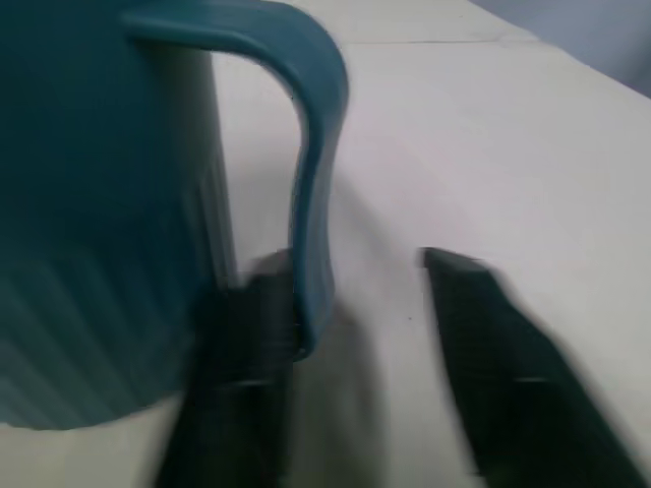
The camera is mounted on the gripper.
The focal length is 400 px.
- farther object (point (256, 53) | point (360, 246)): point (360, 246)
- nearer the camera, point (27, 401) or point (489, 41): point (27, 401)
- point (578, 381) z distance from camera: 6.3 centimeters
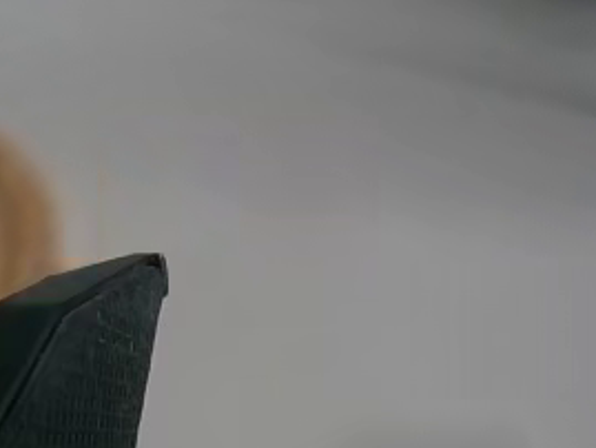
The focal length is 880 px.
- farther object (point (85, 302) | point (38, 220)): point (38, 220)
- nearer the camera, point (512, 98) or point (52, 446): point (52, 446)
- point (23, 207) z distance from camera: 20.1 centimeters
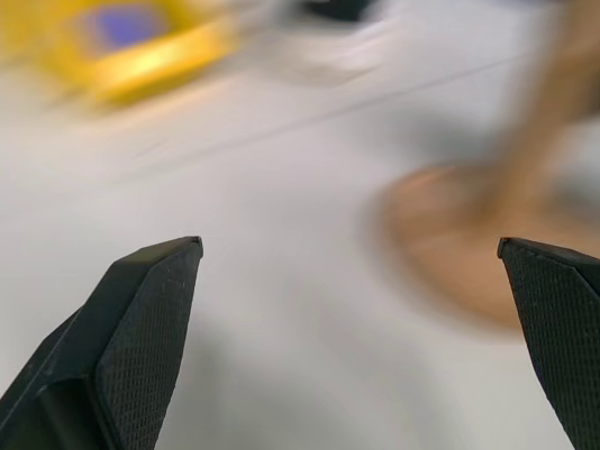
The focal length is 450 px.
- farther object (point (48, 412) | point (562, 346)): point (562, 346)
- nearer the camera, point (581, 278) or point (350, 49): point (581, 278)
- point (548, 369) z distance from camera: 8.3 centimeters
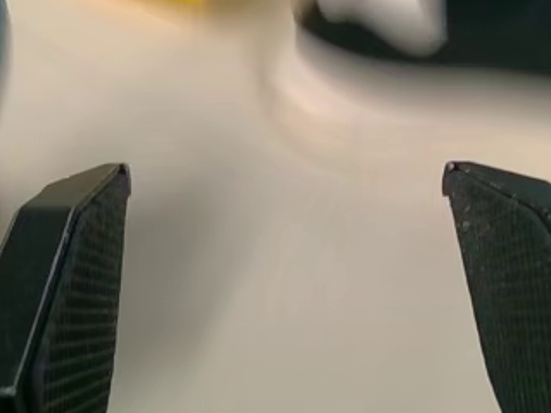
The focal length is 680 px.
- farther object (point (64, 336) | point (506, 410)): point (506, 410)
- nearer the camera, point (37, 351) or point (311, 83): point (37, 351)
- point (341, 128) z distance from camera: 36.4 centimeters
